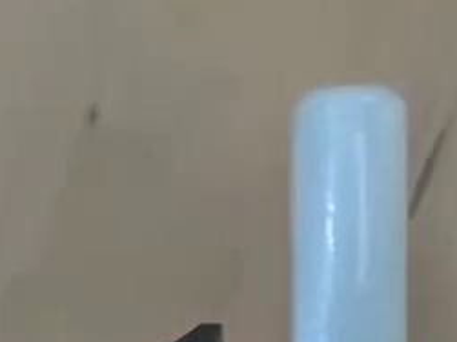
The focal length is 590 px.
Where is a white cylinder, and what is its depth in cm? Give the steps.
Position in the image: (350, 151)
Opposite edges: (294, 260), (405, 260)
Size in pixels = 405 - 294 = 111 px
Real size ~ 2.4 cm
Distance from the camera = focal length * real size / size in pixels = 590 * 2.4 / 111 = 12.8 cm
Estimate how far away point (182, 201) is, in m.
0.145
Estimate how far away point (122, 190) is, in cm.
14.5
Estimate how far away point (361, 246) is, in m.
0.124
